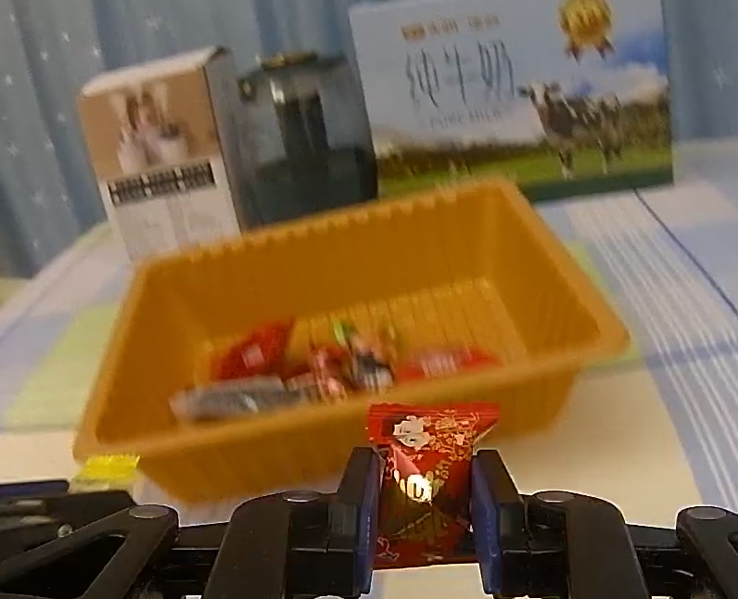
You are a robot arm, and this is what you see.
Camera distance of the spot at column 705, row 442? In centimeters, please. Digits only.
31.6

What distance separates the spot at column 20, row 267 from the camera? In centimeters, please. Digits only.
138.2

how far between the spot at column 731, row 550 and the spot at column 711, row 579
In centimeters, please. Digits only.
0.6

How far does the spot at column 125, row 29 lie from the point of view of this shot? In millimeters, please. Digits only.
985

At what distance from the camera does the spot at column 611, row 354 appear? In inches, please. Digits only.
11.8

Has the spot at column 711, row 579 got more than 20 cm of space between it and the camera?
no

